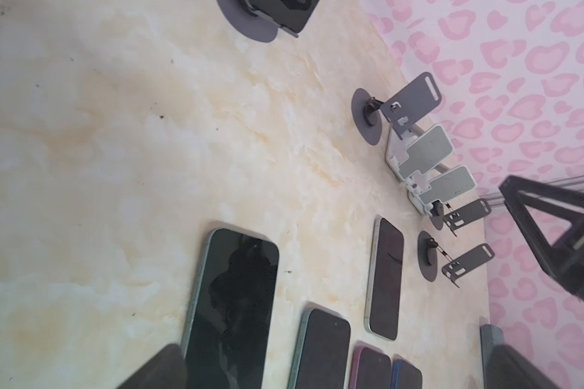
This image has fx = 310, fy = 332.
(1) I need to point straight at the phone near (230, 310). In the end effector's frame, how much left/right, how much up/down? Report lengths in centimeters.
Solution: Left by 8.3 centimeters, down by 10.7 centimeters.
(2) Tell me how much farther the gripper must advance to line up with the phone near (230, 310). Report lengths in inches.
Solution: 4.5 inches.
